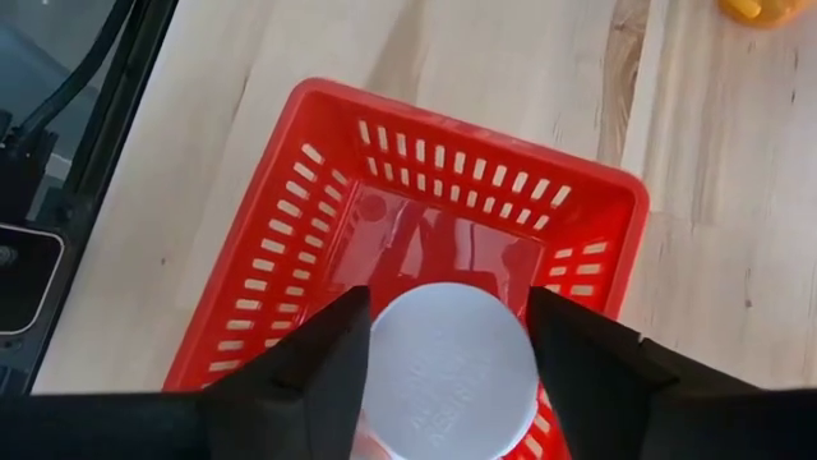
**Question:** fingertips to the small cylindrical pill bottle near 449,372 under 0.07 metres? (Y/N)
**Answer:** Y

